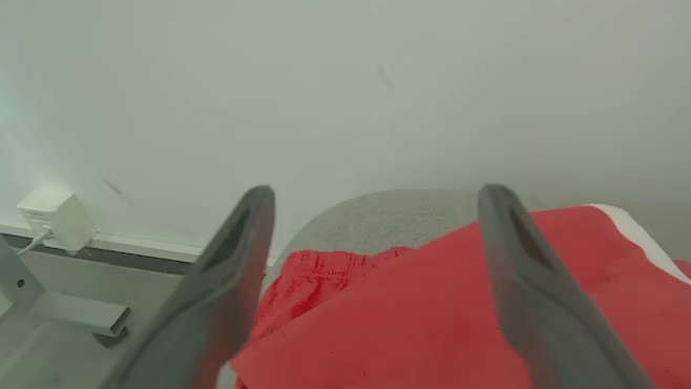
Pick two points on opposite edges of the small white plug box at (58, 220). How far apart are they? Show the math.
Physical size: about 11.6 cm
Edge pixels: (42, 189), (75, 253)
Size in pixels = sqrt((75 - 42)^2 + (253 - 189)^2) = 72 px
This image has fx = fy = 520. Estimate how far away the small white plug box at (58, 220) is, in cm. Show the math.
Distance from the camera = focal length * physical size / size in pixels = 520 * 11.6 / 72 = 83.8 cm
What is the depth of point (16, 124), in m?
0.729
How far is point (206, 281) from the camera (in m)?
0.082
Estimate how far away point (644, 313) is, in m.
0.206
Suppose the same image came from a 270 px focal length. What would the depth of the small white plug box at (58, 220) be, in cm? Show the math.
Distance from the camera = focal length * physical size / size in pixels = 270 * 11.6 / 72 = 43.5 cm
